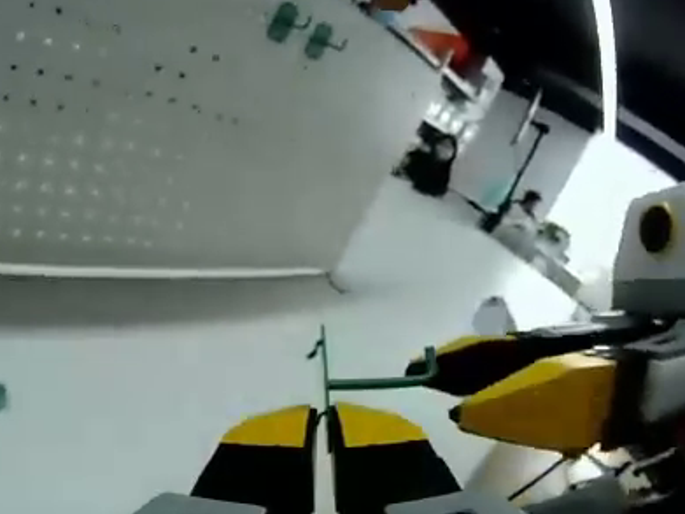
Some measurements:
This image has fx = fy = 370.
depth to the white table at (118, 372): 26.9 cm.
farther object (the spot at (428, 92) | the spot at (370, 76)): The spot at (428, 92).
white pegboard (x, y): (100, 100)
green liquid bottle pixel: Not in the image.
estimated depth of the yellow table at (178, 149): Not in frame.
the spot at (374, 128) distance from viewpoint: 49.4 cm.
